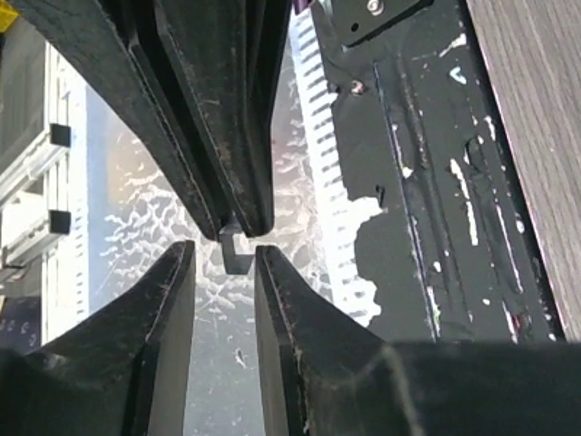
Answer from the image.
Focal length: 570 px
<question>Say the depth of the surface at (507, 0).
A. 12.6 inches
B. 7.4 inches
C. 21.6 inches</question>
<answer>A</answer>
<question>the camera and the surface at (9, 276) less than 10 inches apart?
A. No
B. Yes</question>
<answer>A</answer>
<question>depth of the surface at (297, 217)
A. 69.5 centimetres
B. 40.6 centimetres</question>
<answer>B</answer>
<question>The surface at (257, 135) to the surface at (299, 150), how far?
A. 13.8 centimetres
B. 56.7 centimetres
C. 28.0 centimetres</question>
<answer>C</answer>
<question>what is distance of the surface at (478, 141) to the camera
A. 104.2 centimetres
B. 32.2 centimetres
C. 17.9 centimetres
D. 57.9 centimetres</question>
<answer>B</answer>
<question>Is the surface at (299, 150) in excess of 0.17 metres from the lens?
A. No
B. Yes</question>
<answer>B</answer>
